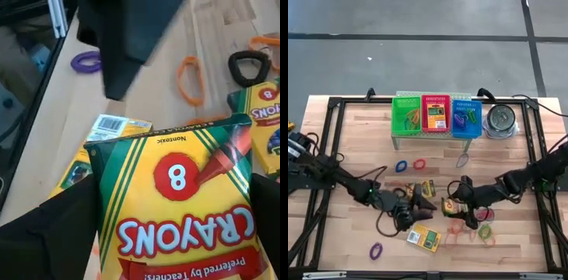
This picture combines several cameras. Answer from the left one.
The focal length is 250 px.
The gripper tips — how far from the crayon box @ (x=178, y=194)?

Around 0.016 m to the crayon box @ (x=178, y=194).

